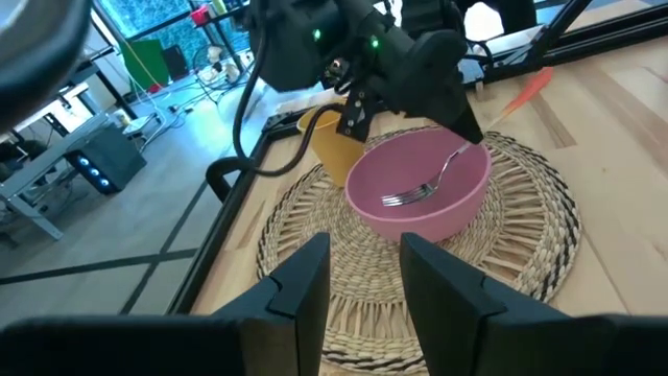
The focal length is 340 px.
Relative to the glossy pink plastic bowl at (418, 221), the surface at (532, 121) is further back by 16.7 cm.
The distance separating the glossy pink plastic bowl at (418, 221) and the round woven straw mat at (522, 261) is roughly 11.2 cm.
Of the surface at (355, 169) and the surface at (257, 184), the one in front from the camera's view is the surface at (355, 169).
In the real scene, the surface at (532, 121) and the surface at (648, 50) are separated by 21.8 cm, point to point.
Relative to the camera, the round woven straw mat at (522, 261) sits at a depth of 32.0 cm.
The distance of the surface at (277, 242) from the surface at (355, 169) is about 15.6 cm.
